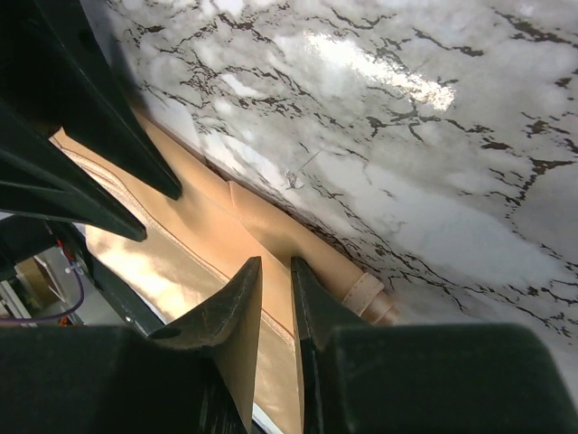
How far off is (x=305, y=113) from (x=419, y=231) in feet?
0.17

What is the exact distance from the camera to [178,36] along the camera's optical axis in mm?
138

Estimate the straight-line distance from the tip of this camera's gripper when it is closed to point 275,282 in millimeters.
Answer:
16

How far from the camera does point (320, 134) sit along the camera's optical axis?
115 mm

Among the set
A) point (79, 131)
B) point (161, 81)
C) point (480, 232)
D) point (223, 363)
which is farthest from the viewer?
point (79, 131)

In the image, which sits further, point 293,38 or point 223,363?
point 293,38

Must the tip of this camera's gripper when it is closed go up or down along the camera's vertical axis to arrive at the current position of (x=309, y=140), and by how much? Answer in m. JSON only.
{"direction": "up", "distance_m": 0.046}

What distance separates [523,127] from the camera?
0.08 m

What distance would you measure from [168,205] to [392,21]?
0.15 meters

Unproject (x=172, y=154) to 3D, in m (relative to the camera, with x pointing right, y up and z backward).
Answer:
(-0.059, 0.032, -0.175)

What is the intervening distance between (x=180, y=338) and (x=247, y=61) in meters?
0.09

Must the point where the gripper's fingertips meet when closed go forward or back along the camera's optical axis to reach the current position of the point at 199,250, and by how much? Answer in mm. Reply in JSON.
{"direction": "forward", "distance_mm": 48}

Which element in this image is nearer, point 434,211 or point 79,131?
point 434,211

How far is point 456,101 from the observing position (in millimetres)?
83

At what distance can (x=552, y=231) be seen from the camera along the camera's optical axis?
3.26 inches

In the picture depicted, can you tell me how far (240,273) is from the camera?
12.3 cm

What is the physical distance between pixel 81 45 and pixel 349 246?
0.14 metres

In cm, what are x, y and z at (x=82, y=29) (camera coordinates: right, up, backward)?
(-9.1, 8.2, -15.2)

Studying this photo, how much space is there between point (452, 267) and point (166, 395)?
0.09 metres

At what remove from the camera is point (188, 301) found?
0.25 metres

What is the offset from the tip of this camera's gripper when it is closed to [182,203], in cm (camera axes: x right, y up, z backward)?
(-5.2, 2.8, -4.0)

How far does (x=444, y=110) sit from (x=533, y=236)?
0.124 ft

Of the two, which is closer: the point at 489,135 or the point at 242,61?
the point at 489,135

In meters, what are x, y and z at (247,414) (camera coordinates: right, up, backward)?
(-0.012, -0.053, -0.096)

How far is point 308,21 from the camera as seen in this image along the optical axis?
9.8cm

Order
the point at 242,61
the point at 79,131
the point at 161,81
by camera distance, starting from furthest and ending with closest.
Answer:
the point at 79,131
the point at 161,81
the point at 242,61

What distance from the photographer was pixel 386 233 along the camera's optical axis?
0.12m
